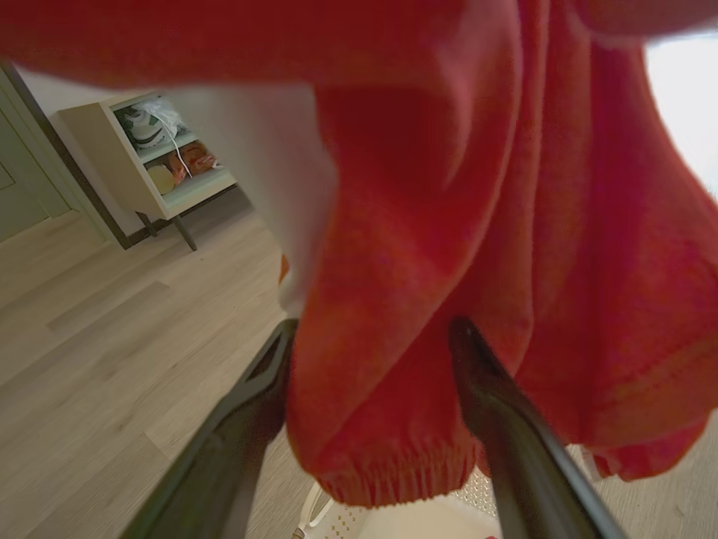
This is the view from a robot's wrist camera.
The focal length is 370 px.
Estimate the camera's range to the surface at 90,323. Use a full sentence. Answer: The surface at 90,323 lies at roughly 1050 mm from the camera.
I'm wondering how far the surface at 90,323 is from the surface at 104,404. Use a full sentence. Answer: distance from the surface at 104,404 to the surface at 90,323 is roughly 360 mm
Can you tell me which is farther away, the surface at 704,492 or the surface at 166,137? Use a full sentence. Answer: Of the surface at 704,492 and the surface at 166,137, the more distant from the viewpoint is the surface at 166,137.
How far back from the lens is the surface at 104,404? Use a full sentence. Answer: The estimated depth of the surface at 104,404 from the camera is 793 mm.
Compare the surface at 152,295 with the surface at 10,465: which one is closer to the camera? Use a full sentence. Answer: Of the surface at 152,295 and the surface at 10,465, nearest the camera position is the surface at 10,465.
